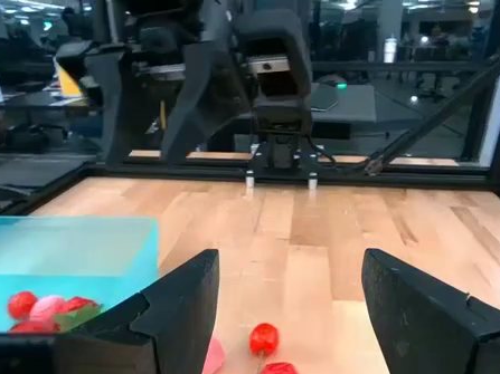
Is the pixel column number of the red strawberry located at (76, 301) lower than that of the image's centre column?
Yes.

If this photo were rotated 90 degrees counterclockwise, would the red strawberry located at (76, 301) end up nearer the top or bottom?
Bottom.

